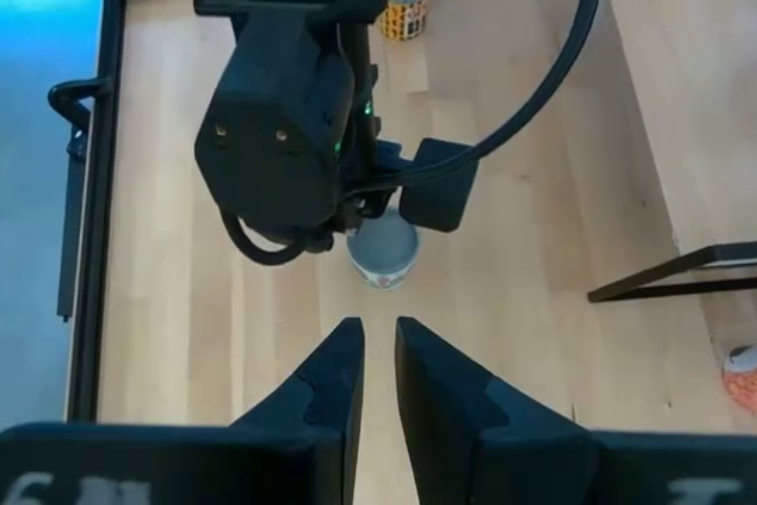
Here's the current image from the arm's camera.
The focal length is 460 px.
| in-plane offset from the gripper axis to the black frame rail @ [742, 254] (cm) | right 24, then down 4 |
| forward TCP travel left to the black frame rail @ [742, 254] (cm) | 17 |
